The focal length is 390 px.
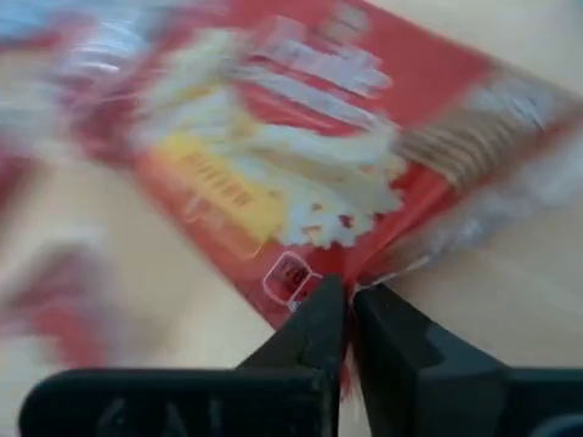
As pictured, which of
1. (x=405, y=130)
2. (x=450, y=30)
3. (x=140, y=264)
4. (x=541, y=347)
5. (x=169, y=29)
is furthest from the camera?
(x=169, y=29)

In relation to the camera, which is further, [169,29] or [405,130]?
[169,29]

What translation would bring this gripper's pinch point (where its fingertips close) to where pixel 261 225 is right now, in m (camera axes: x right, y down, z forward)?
(-0.023, -0.017, 0.013)

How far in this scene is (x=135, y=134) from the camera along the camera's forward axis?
6.42 inches

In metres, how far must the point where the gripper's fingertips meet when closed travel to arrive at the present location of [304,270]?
0.012

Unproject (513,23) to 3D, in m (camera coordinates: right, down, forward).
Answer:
(0.077, -0.068, 0.133)

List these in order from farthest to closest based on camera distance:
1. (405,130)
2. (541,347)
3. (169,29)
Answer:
1. (169,29)
2. (405,130)
3. (541,347)

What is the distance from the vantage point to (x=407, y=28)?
0.450ft

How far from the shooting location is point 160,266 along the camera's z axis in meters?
0.162

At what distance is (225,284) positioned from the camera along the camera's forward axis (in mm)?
145

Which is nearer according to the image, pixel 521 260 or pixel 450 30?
pixel 521 260

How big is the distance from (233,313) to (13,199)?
0.540 ft

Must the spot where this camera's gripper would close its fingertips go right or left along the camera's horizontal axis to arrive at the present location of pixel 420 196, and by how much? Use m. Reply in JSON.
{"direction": "right", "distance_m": 0.023}

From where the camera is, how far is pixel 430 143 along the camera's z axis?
11.6cm

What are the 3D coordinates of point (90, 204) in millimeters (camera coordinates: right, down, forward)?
(-99, -7, 195)

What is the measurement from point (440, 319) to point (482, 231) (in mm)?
29

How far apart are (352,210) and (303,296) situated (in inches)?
1.13

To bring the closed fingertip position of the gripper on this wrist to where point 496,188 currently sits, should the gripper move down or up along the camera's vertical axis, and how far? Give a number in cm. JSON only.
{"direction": "up", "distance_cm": 2.8}

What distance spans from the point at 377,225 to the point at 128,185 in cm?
13.0

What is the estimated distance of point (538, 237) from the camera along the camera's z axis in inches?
4.21

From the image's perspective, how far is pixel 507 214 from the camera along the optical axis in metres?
0.112

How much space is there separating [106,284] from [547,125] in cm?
17.4

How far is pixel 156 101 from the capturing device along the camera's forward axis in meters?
0.169

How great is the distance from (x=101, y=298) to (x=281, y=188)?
0.322 ft

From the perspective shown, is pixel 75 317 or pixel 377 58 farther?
pixel 75 317

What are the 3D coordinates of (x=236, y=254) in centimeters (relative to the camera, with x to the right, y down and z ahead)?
(-1.7, 1.1, 12.2)

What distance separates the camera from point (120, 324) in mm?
157
